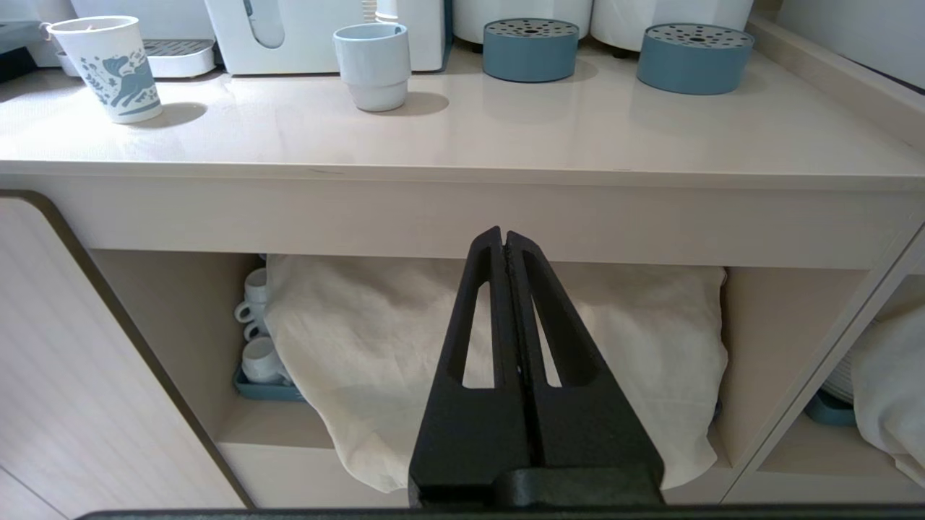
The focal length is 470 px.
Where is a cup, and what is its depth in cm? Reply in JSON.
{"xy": [371, 44], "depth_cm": 45.3}
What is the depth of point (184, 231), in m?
0.47
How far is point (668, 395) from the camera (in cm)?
69.8
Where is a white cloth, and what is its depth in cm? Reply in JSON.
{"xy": [358, 309], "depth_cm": 71.9}
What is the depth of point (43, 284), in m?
0.51
